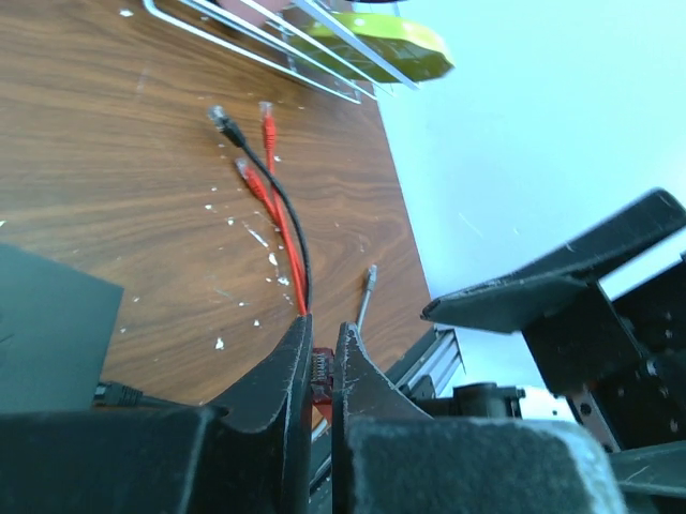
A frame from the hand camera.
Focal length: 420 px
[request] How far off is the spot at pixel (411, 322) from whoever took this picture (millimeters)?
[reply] Around 674 millimeters.
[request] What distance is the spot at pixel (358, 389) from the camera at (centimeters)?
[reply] 8.2 centimeters or so.
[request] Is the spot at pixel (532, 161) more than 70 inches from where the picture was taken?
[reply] no
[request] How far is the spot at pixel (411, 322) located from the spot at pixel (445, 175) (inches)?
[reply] I'd say 11.8 inches.
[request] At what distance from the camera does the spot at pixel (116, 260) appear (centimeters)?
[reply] Roughly 26.9 centimeters.
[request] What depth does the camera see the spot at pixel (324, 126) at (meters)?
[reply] About 0.566 meters from the camera.
